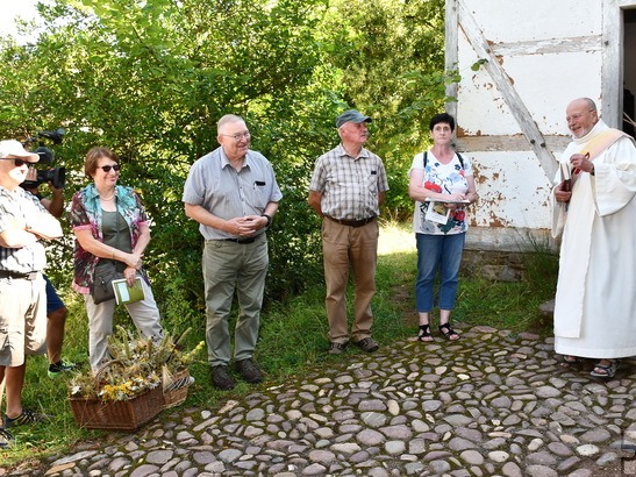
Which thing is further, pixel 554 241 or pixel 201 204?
pixel 554 241

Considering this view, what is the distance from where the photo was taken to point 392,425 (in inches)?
173

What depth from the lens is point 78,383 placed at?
460cm

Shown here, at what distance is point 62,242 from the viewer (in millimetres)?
7110

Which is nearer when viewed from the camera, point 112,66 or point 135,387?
point 135,387

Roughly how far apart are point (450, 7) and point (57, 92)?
12.6 ft

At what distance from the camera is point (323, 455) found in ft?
13.4

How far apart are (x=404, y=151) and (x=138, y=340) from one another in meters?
11.1

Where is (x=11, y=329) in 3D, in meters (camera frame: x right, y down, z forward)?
(-1.89, 0.56, 4.45)

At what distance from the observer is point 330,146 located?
725cm

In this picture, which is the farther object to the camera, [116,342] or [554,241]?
[554,241]

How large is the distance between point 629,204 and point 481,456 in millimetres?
2045

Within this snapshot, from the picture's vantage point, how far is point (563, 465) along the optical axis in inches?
149

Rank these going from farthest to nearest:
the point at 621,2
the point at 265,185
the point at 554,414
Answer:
the point at 621,2 > the point at 265,185 > the point at 554,414

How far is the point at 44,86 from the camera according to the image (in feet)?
22.2

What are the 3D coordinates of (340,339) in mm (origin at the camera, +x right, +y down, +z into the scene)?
(176, 798, 5697)

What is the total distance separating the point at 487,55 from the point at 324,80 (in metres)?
1.68

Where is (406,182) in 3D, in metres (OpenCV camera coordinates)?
(1.84, -1.18, 14.96)

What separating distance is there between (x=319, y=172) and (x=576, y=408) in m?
2.46

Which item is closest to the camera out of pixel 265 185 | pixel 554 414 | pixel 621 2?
pixel 554 414

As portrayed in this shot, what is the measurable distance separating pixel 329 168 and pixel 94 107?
243 centimetres

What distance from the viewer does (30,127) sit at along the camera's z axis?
6856mm

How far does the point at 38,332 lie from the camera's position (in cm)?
468
